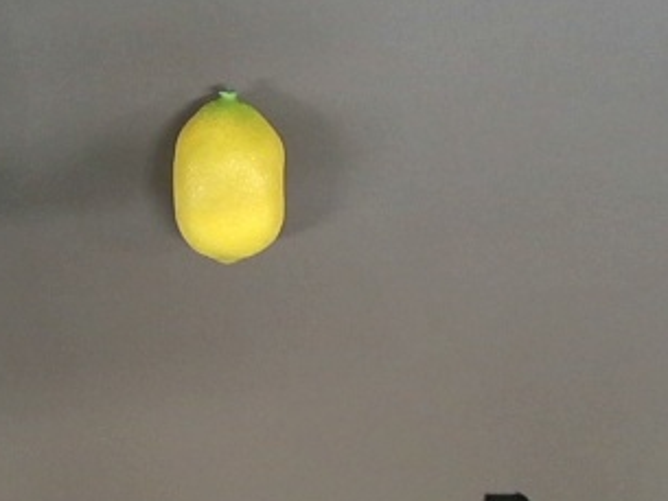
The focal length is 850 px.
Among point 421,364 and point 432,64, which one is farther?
point 421,364

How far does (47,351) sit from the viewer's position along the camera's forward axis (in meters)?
0.524

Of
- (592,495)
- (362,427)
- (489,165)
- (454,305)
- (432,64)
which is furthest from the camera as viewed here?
(592,495)

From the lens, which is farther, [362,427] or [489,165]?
[362,427]

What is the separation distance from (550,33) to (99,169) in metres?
0.259

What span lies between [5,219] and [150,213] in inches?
3.32

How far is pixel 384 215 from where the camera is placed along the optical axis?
49.6 centimetres

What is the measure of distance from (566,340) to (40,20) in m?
0.365

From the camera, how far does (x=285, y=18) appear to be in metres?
0.441

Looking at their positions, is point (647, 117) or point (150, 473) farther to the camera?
point (150, 473)

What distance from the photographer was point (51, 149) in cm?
46.6

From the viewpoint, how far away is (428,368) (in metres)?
0.547

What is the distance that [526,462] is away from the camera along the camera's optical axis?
58.6 centimetres

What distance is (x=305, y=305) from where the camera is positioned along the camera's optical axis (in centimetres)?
52.1

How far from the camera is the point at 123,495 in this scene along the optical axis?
0.580 m

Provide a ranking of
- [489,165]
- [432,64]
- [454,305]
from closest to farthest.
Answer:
[432,64]
[489,165]
[454,305]

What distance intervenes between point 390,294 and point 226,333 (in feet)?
0.341

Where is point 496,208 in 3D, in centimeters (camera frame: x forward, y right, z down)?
(49.9, 9.4, -2.5)

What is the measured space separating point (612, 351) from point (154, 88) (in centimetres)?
32.7

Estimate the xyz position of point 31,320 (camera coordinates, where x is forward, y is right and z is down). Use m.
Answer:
(0.514, -0.186, 0.043)

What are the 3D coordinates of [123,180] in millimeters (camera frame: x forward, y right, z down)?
(477, -120, -40)

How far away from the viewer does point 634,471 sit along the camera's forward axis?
596 mm

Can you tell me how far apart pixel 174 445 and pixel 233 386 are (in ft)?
0.203
